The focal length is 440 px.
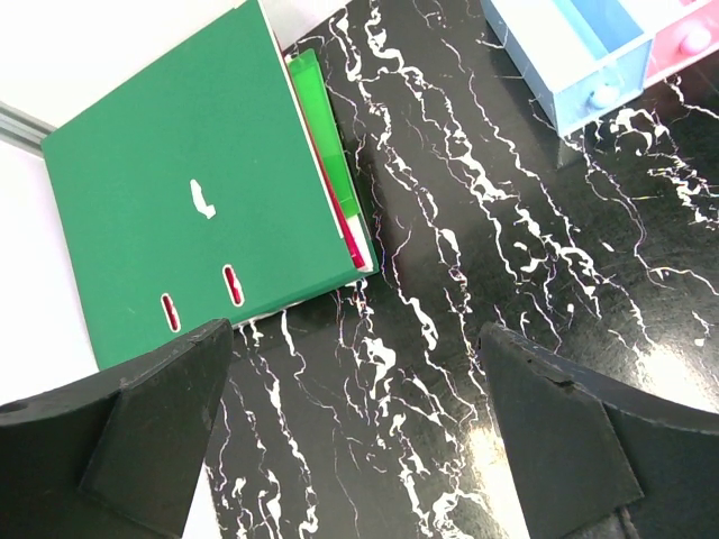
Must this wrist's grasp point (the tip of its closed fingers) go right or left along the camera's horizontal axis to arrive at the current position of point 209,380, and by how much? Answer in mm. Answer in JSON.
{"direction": "left", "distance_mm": 43}

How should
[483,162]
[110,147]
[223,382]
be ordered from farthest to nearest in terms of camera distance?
[110,147] → [483,162] → [223,382]

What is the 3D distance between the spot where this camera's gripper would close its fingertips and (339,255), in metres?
0.230

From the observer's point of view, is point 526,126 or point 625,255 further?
point 526,126

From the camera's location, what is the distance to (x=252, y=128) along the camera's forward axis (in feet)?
1.332

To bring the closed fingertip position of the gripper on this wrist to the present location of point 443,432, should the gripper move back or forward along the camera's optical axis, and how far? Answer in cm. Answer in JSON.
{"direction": "forward", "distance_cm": 23.6}

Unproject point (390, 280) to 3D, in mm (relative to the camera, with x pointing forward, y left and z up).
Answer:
(436, -29, -6)

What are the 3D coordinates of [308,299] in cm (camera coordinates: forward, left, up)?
(44.5, 5.3, -2.6)

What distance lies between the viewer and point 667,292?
1.110 ft

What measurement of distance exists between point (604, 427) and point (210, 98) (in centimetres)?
44.1

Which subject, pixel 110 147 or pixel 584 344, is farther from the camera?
pixel 110 147

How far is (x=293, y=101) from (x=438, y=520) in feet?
1.273

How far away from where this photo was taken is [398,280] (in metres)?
0.433

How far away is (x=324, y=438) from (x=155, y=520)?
349 millimetres

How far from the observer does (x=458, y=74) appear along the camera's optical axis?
454mm

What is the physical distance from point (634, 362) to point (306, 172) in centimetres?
30.9

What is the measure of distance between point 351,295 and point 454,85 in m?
0.243

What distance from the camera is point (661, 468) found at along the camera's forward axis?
0.061 m

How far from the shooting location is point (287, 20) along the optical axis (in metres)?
0.533

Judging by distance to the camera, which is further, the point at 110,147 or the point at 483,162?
the point at 110,147

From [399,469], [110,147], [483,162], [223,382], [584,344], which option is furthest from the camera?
[110,147]

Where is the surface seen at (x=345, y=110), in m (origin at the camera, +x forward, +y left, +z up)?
(0.504, 0.018, 0.188)

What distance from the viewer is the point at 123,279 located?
45.6 centimetres

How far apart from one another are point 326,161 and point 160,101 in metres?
0.178

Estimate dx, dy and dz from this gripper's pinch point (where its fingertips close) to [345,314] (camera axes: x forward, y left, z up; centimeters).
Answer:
(29.9, 1.4, -2.3)

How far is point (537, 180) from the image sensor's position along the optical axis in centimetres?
39.8

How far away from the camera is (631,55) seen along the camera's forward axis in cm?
32.2
